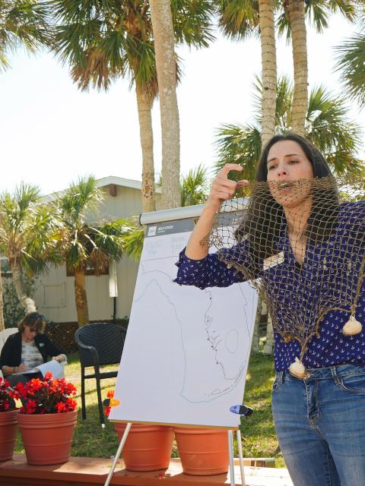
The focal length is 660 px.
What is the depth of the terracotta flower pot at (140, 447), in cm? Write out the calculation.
Edge pixels: (118, 439), (174, 439)
Real size ≈ 32.9 cm
Size in the image = 174 - 118 = 56 px
Depth = focal length * real size / size in the image = 660 * 32.9 / 56 = 387.8 cm
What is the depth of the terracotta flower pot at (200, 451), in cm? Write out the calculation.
Edge pixels: (177, 449), (228, 449)
Real size ≈ 29.1 cm
Size in the image = 228 - 177 = 51 px
Depth = focal length * real size / size in the image = 660 * 29.1 / 51 = 376.6 cm
